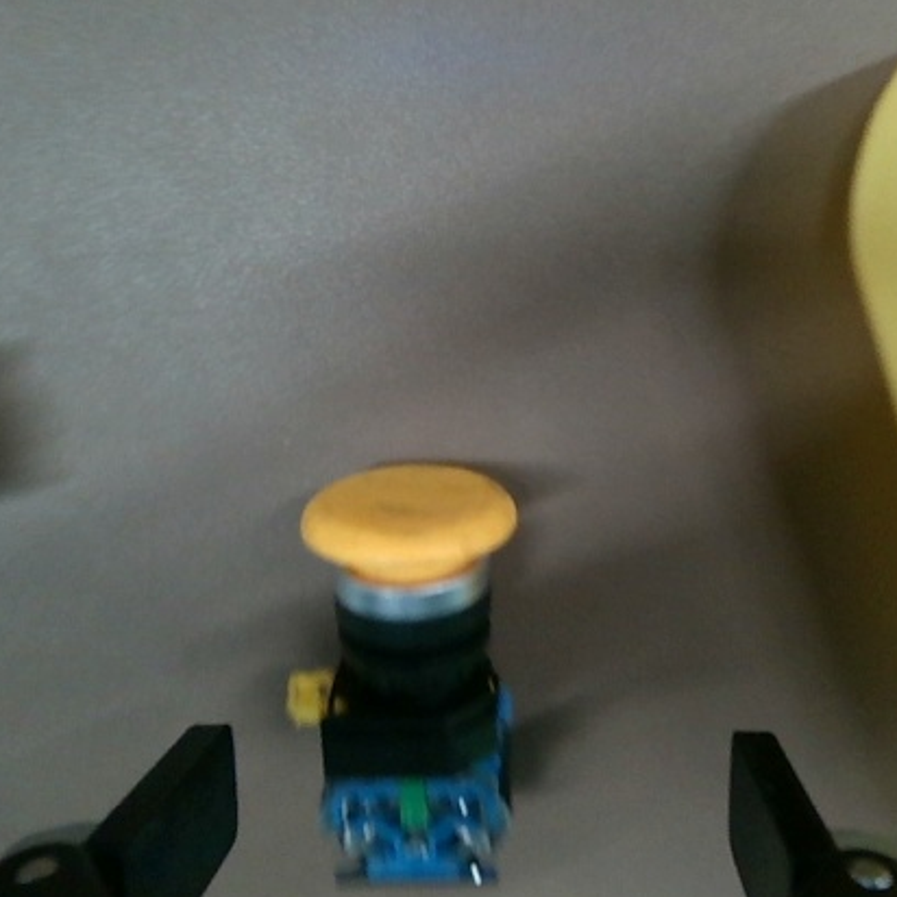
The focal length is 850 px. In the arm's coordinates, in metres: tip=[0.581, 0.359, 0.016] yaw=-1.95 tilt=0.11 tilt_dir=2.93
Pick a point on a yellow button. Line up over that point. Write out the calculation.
Yellow button: pixel (408, 669)
Spot straight below the gripper: (492, 749)
Gap right in the picture ≈ -0.014 m
Gap up in the picture ≈ 0.021 m
Picture right, in the arm's axes = (cos(yaw), sin(yaw)) = (cos(-1.95), sin(-1.95)) = (-0.370, -0.929)
Picture up, in the arm's axes = (-sin(yaw), cos(yaw)) = (0.929, -0.370)
Move = gap right × picture right + gap up × picture up = -0.014 × (-0.370, -0.929) + 0.021 × (0.929, -0.370) = (0.025, 0.005) m
Target = tip + move = (0.581, 0.359) + (0.025, 0.005) = (0.606, 0.364) m
Distance to move = √(0.025² + 0.005²) = 0.025 m
Lined up to begin with (within 0.02 m)? 0.025 ≥ 0.02, so no
